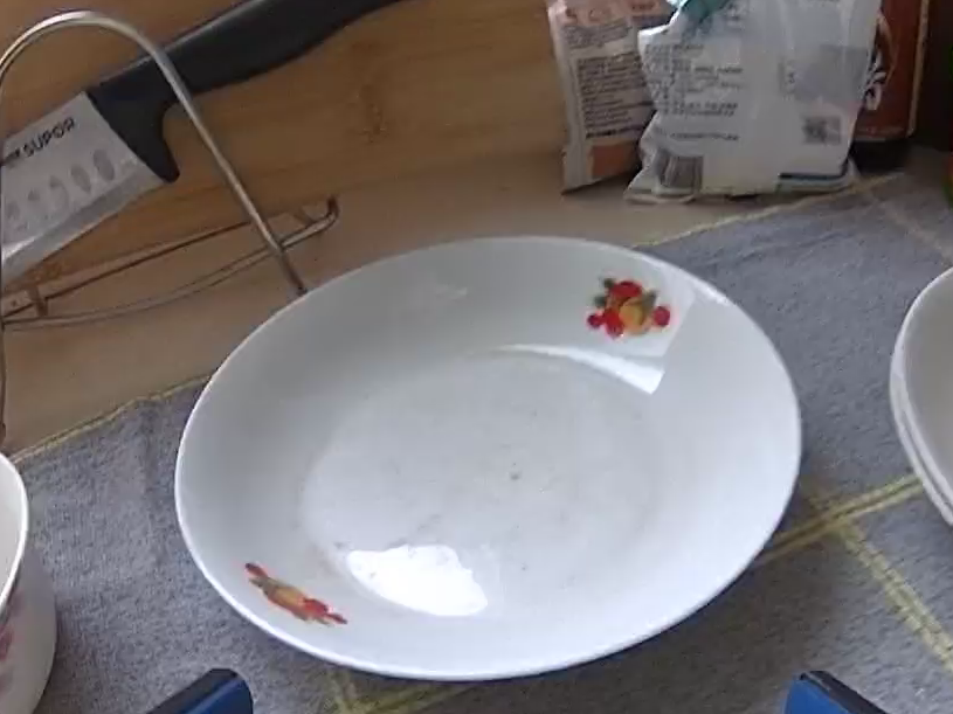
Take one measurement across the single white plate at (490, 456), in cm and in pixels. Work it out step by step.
Physical size ≈ 17.8 cm
Edge pixels: (176, 504), (801, 415)
Apparent size = √((801 - 176)² + (504 - 415)²) = 631 px
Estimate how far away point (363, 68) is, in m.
0.298
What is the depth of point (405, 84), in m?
0.304
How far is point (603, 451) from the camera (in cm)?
27.1
